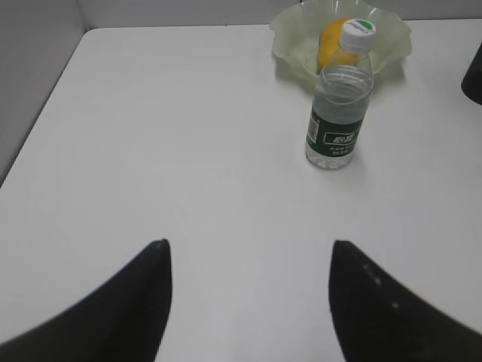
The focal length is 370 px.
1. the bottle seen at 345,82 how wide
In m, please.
0.05 meters
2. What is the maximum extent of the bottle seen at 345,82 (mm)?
169 millimeters
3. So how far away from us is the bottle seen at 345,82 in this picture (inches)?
14 inches
